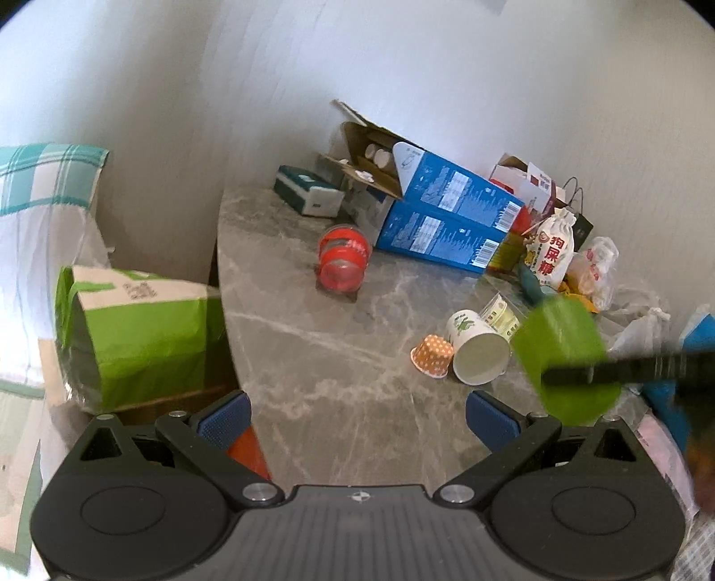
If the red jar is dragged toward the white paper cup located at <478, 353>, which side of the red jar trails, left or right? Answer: Left
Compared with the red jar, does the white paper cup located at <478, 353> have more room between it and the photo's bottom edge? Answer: No
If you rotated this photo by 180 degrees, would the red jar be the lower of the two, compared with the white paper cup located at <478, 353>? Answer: Yes
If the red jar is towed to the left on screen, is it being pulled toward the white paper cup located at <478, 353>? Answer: No
